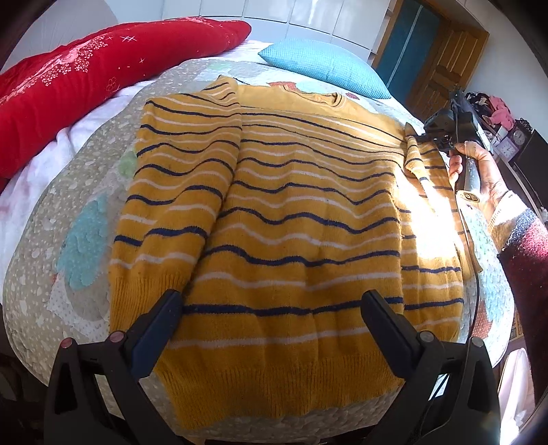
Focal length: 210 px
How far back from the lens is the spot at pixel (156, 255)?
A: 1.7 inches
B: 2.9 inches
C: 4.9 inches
C
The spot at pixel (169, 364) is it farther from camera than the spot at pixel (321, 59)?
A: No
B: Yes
A
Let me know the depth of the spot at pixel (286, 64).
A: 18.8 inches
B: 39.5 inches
A
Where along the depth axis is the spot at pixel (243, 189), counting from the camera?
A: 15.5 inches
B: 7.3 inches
B
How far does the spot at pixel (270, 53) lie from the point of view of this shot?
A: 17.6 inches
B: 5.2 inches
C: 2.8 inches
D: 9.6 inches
A
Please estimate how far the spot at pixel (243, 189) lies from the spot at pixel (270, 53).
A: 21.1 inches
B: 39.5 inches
A
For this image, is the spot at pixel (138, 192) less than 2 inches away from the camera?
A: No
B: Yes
A
